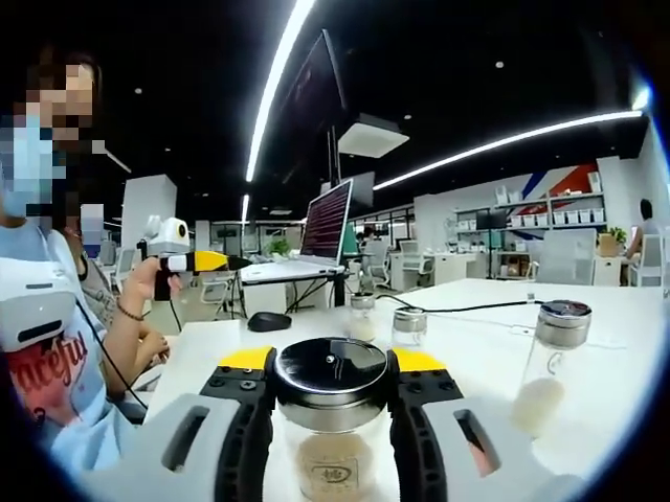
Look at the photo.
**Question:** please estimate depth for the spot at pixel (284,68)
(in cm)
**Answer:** 145.5 cm

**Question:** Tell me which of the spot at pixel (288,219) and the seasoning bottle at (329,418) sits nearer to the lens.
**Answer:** the seasoning bottle at (329,418)

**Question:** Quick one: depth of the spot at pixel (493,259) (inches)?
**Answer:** 146.0 in

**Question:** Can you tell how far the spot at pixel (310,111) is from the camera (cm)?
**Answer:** 58.3 cm

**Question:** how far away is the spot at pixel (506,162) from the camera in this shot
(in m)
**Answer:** 3.432 m

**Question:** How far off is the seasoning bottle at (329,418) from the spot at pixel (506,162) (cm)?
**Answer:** 542.5 cm

